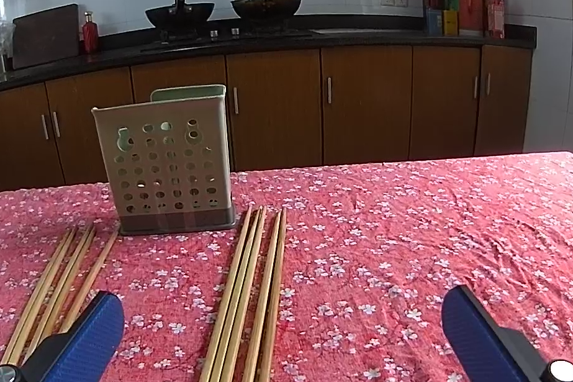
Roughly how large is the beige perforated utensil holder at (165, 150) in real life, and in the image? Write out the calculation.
True size ≈ 15.6 cm
Edges: (158, 90), (169, 232)
Apparent size = √((169 - 158)² + (232 - 90)²) = 142 px
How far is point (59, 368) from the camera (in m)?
0.069
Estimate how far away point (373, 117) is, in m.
1.619
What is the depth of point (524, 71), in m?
1.648
